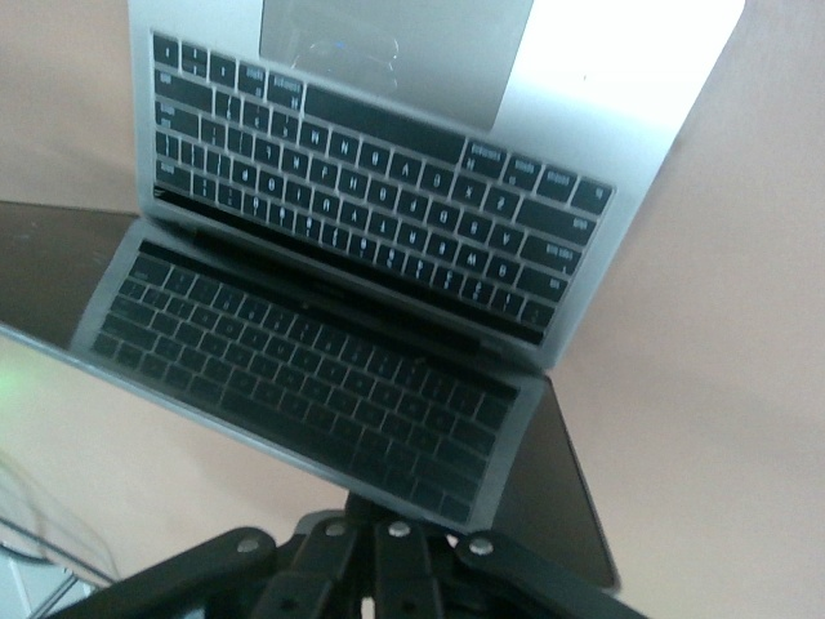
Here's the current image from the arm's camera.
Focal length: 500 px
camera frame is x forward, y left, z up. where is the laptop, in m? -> (0.289, 0.014, 0.069)
